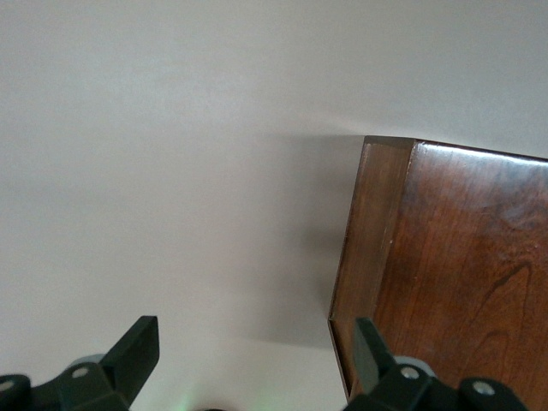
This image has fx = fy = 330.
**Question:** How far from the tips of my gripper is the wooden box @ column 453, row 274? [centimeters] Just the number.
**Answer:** 30.1

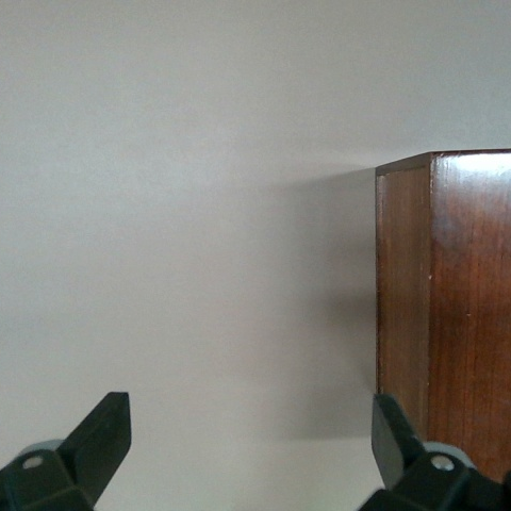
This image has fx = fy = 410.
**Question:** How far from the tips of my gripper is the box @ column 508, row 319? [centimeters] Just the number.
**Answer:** 32.2

